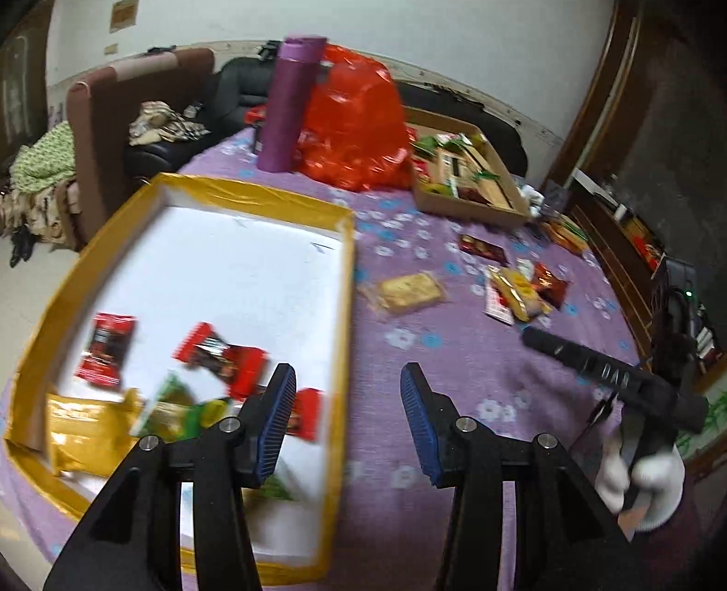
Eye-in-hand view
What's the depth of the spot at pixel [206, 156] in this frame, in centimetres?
Close to 37.4 cm.
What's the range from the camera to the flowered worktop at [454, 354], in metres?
The flowered worktop at [454, 354] sits about 0.259 m away.
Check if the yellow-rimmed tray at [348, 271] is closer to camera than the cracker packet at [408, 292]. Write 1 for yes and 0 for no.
1
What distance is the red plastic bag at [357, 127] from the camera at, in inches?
14.3 in from the camera.
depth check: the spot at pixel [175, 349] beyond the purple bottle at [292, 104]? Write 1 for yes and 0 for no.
0
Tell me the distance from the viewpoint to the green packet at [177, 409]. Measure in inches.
4.9 in or so.
